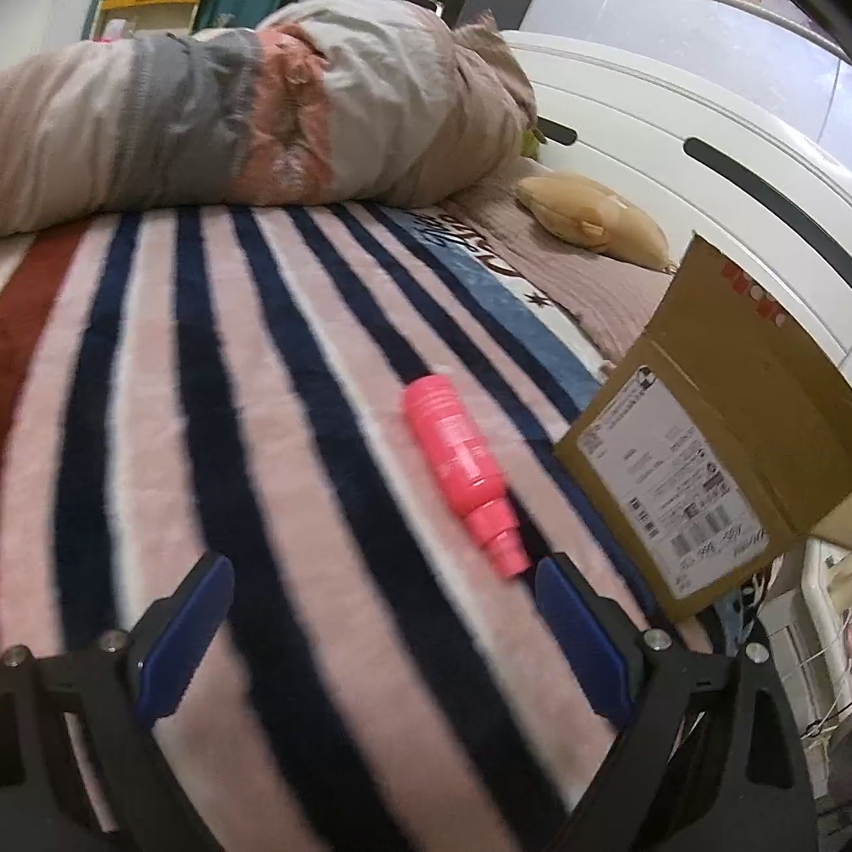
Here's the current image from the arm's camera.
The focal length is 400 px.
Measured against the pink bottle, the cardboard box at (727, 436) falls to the right in the image.
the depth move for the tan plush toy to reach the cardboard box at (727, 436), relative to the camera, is closer
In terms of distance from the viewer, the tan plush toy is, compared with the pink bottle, farther.
